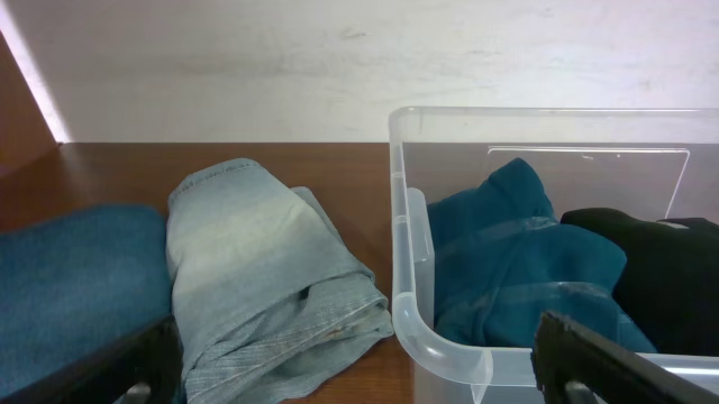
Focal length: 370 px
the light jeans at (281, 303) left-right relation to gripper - left
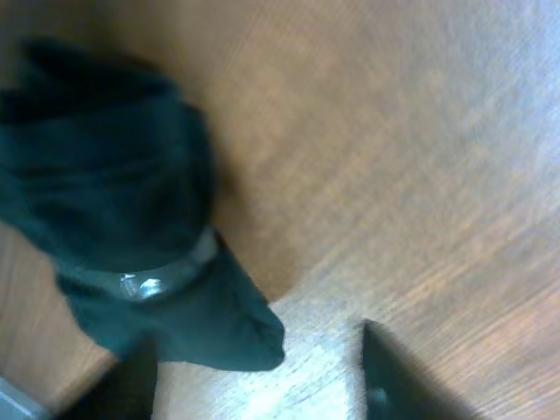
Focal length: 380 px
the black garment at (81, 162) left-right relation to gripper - left
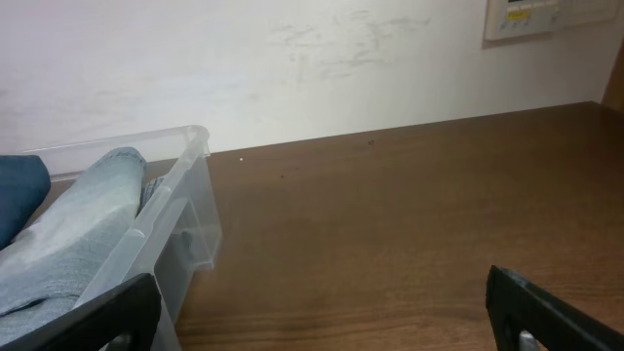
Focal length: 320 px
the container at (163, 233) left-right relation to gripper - left
